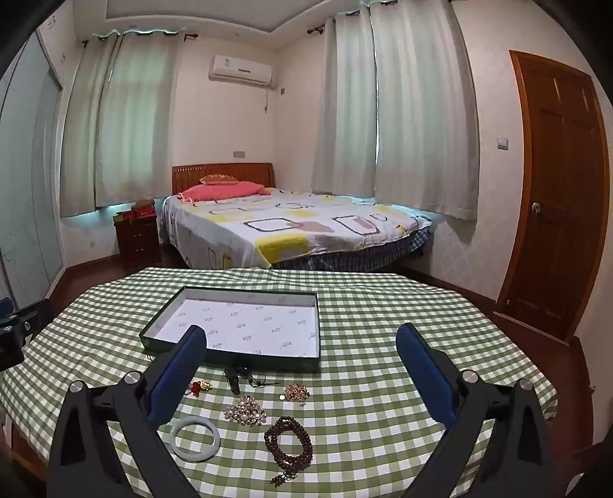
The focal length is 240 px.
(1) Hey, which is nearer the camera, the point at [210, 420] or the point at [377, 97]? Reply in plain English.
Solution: The point at [210, 420] is nearer.
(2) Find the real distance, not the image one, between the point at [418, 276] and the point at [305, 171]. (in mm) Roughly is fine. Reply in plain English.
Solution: I get 1726 mm.
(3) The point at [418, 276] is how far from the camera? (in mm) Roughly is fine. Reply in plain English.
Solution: Roughly 1794 mm from the viewpoint.
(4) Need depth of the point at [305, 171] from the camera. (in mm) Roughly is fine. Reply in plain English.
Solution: The camera is 2634 mm from the point at [305, 171].
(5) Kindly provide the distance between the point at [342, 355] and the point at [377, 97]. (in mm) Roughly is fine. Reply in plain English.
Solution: About 2144 mm apart.
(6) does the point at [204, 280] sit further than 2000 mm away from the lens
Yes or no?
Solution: No
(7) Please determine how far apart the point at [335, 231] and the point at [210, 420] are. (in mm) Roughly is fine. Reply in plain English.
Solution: I'd say 933 mm.
